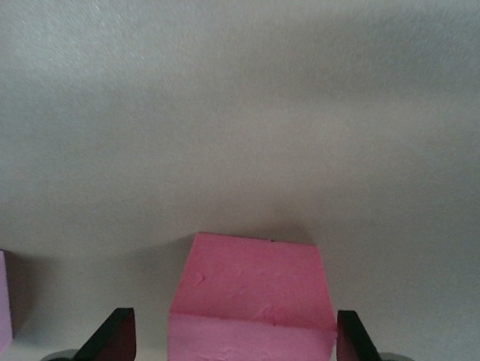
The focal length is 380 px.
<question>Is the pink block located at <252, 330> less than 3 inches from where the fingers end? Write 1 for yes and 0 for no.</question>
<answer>1</answer>
